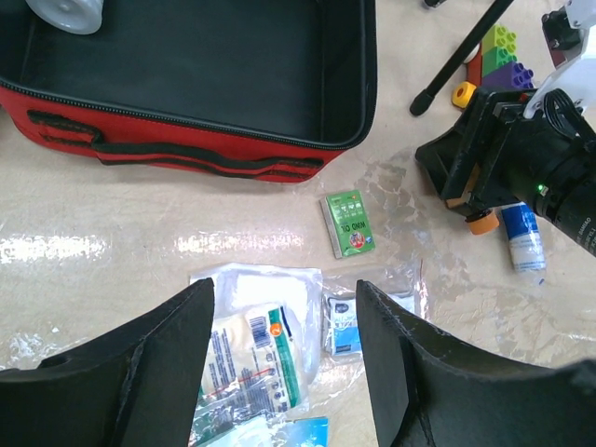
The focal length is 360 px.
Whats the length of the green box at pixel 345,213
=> Approx. 0.056 metres.
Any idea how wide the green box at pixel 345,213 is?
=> Approx. 0.038 metres.
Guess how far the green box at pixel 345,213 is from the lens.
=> Approx. 0.330 metres.
